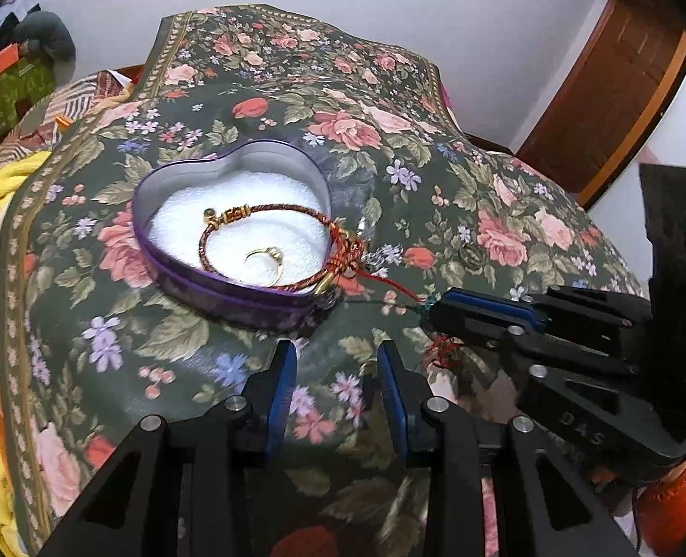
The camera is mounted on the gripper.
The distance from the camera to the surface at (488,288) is 19.3 centimeters.
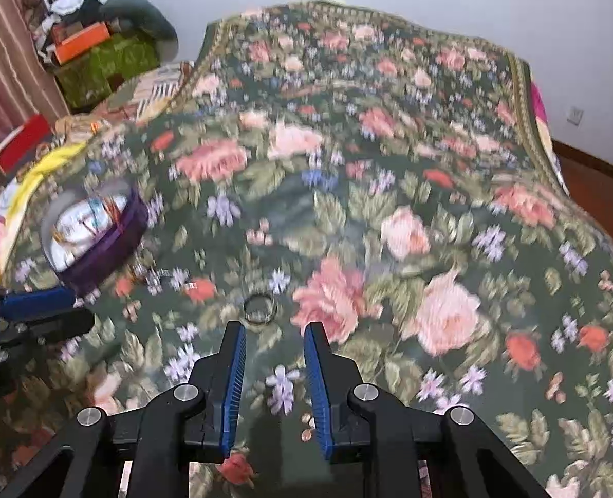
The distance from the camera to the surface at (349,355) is 16.0 centimeters.
